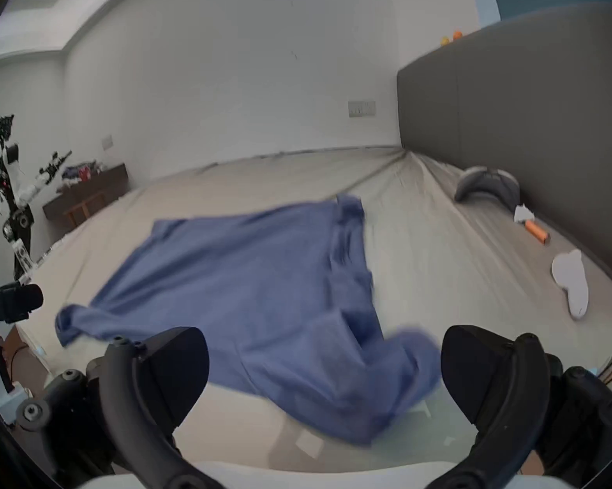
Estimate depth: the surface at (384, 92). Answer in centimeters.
110.8 cm.
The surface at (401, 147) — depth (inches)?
48.6 in.
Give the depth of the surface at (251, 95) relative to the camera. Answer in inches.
46.2 in.
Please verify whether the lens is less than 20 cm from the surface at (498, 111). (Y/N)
N.
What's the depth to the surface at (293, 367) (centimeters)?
19.1 cm.
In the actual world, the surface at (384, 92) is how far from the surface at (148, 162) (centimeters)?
184.2 cm.
